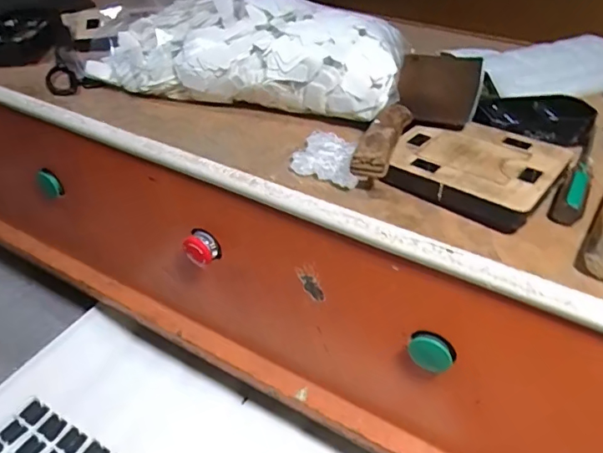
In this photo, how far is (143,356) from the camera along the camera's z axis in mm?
746

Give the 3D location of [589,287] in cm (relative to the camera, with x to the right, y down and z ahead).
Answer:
(21.7, 4.6, 38.5)

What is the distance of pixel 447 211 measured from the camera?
451mm

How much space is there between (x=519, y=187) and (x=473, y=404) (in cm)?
21.0

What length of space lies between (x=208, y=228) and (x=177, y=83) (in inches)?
7.17

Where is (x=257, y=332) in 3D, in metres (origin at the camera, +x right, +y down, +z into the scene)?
(-0.054, 0.129, 0.616)

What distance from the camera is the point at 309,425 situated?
674mm

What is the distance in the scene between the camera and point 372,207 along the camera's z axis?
17.91 inches

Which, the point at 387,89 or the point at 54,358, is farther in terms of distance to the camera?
the point at 54,358

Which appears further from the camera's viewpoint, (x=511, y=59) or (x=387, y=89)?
(x=511, y=59)

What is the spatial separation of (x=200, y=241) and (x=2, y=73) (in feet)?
1.32

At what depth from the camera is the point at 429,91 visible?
0.55 m

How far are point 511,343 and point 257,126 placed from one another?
345 millimetres

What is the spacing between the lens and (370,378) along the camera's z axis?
535 mm

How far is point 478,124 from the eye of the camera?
0.52m

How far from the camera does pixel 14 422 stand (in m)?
0.67

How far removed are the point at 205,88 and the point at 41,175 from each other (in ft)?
0.87

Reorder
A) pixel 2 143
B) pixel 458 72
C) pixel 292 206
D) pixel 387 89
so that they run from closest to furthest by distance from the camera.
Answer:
pixel 292 206, pixel 387 89, pixel 458 72, pixel 2 143

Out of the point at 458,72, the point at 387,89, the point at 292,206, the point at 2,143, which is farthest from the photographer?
the point at 2,143

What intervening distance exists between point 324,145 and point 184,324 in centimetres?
32.9

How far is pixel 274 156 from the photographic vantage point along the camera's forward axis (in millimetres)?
524

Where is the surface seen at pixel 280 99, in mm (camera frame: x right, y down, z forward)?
(-24, -146, 572)

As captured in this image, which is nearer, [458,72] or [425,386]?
[425,386]
